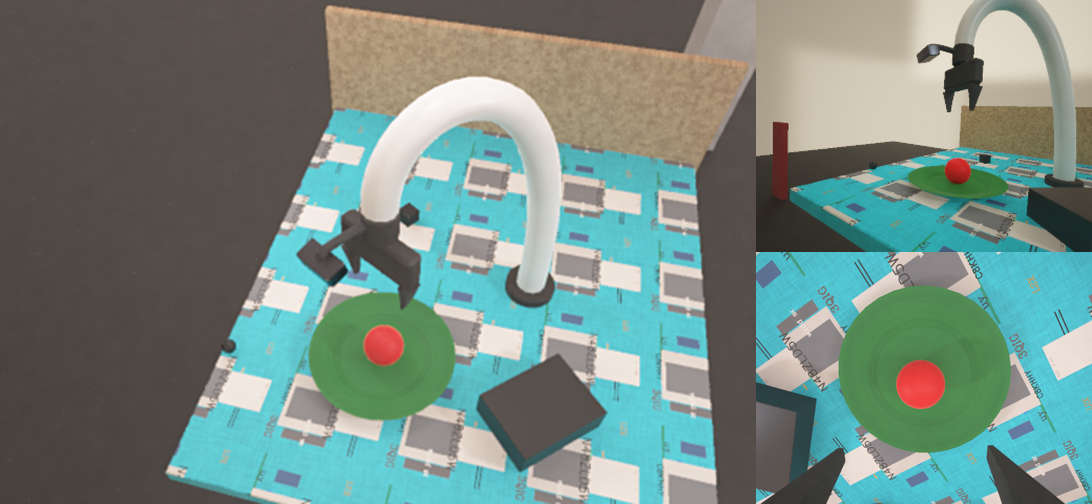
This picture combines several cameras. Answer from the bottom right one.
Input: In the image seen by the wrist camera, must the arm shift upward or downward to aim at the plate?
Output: up
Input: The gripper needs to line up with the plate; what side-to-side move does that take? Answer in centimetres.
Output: 2.0 cm to the right
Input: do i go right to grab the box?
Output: nope
